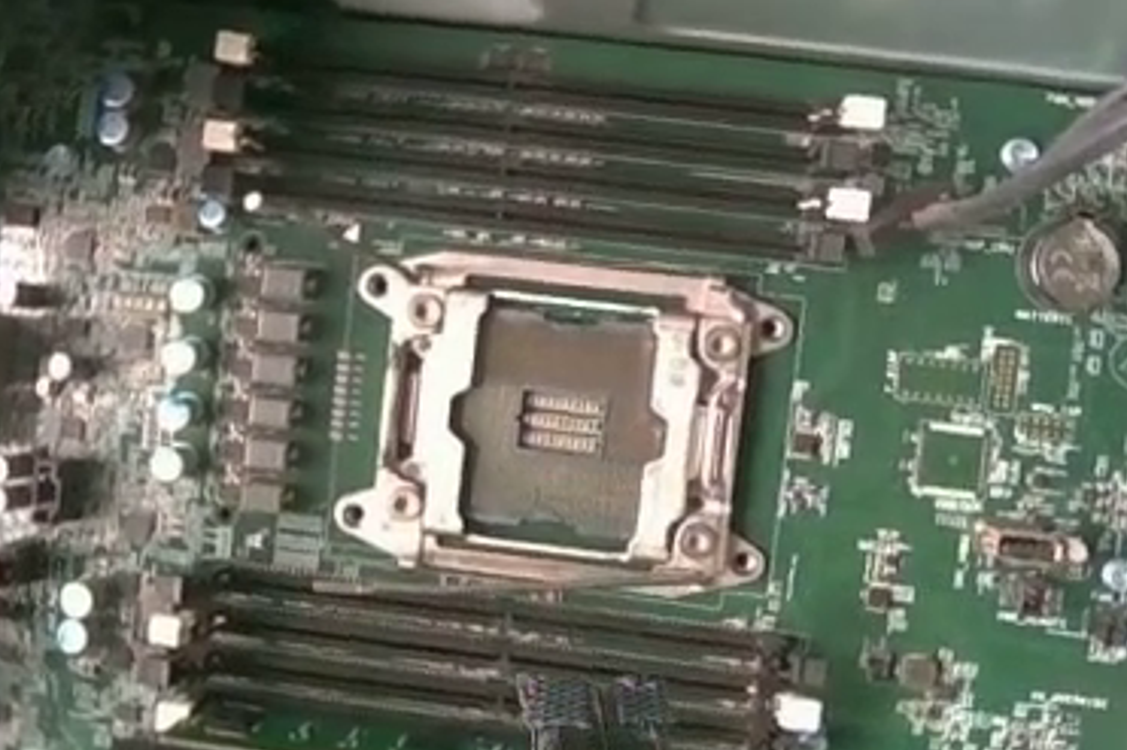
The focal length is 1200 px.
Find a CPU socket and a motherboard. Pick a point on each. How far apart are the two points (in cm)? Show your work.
CPU socket: at (560, 396), depth ≈ 28.3 cm
Motherboard: at (454, 365), depth ≈ 28.3 cm
Difference in the image plane ≈ 2.6 cm
Depth difference = 28.3 - 28.3 = 0.0 cm
Distance = √(difference in the image plane² + depth difference²) = √(2.6² + 0.0²) = 2.6 cm
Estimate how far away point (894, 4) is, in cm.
23.6
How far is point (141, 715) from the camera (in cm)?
29.6
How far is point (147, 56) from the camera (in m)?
0.291
